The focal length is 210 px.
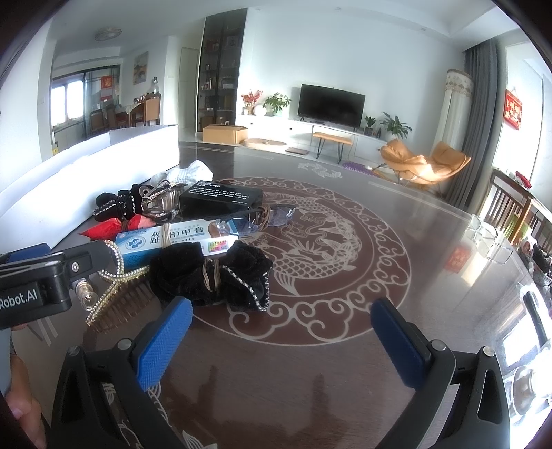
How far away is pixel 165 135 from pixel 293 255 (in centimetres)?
37.8

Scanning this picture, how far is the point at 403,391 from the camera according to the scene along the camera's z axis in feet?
0.37

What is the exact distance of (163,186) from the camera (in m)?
0.24

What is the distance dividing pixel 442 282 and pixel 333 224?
18.4 cm

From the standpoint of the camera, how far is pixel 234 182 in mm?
389

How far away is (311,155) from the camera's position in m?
2.59

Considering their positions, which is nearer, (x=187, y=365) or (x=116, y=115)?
(x=187, y=365)

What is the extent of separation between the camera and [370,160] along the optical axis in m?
2.48

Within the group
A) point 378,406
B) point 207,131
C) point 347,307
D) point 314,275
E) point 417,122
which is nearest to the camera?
point 378,406

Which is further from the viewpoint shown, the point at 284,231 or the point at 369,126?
the point at 369,126

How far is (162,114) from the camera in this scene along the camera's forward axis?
325.1 centimetres

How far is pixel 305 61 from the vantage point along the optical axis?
2.23 metres

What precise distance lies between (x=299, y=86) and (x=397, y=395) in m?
3.26

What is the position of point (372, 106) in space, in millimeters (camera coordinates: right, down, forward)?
(1239, -1756, 2273)

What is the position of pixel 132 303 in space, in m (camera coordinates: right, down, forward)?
(-0.139, 0.062, 0.157)

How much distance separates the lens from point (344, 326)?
6.63 inches

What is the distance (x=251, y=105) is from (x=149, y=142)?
299.6 cm
